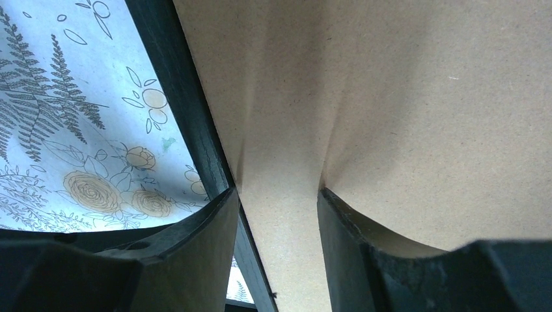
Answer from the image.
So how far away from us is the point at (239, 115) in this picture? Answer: The z-distance from the camera to the point at (239, 115) is 13 cm.
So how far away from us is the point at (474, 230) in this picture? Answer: The z-distance from the camera to the point at (474, 230) is 15 cm.
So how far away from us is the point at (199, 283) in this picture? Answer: The z-distance from the camera to the point at (199, 283) is 8 cm.
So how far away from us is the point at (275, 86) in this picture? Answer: The z-distance from the camera to the point at (275, 86) is 12 cm.
